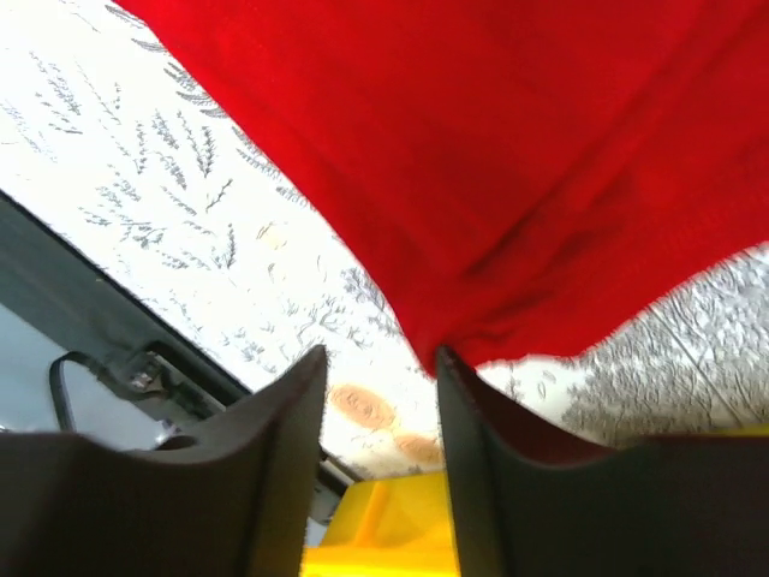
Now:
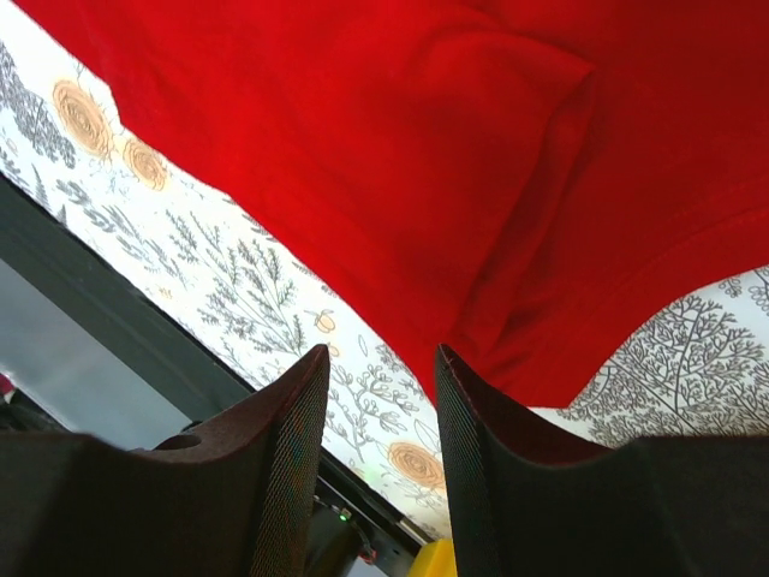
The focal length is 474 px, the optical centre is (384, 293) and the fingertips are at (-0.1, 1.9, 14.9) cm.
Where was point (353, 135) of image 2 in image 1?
out of view
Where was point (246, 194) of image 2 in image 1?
[184, 32]
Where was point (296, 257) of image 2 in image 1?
[250, 141]
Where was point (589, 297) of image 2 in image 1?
[656, 229]
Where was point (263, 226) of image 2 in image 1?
[206, 91]
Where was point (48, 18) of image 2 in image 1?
out of view
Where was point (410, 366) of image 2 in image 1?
[388, 304]
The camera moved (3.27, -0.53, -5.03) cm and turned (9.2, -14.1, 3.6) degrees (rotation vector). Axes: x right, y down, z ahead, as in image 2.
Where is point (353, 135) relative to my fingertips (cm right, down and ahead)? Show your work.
In image 1: out of view, so can't triangulate
Depth by eye ≈ 15.0 cm
Right of the camera = (x - centre x) × depth / focal length = (353 - 384) × 15.0 / 474 = -1.0 cm
Down from the camera = (y - centre y) × depth / focal length = (135 - 293) × 15.0 / 474 = -5.0 cm
Offset = (right, down, depth) - fingertips = (-1.0, -5.0, 15.0) - (-0.1, 1.9, 14.9) = (-0.9, -6.9, 0.1) cm
Is that point where the fingertips would close? no
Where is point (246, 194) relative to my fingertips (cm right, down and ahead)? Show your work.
In image 1: (184, 32)
Lens distortion: small
Corrected for the turn = (184, 32) rotated by (-9.2, 14.1, -3.6) degrees = (308, 145)
Parallax in x = 308 - 246 = 62 px
Pixels from centre = 308 - 384 = -76 px
Depth = (focal length × move right - pixels from centre × move ahead) / parallax = (474 × 3.27 - (-76) × (-5.03)) / 62 = (1549.98 - 382.28) / 62 = 1167.7 / 62 = 18.8 cm
Right of the camera = (x - centre x) × depth / focal length = (246 - 384) × 18.8 / 474 = -5.5 cm
Down from the camera = (y - centre y) × depth / focal length = (194 - 293) × 18.8 / 474 = -3.9 cm
Offset = (right, down, depth) - fingertips = (-5.5, -3.9, 18.8) - (-0.1, 1.9, 14.9) = (-5.4, -5.8, 3.9) cm
Is that point where the fingertips would close? no
